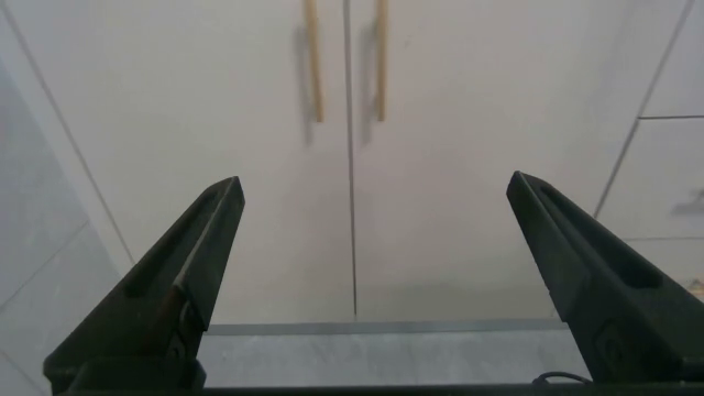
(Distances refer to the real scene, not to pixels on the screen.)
**Question:** From the spot at column 319, row 184, how far is the spot at column 570, row 101? Round it.
**Answer:** The distance is about 15 inches.

**Question:** Distance of the spot at column 156, row 222 from the lens? Round it.
**Answer:** Its depth is about 23 inches.

**Question:** How far off is the spot at column 62, row 235 from the double cabinet doors at pixel column 351, row 165? Round it.
**Answer:** Best guess: 18 inches.

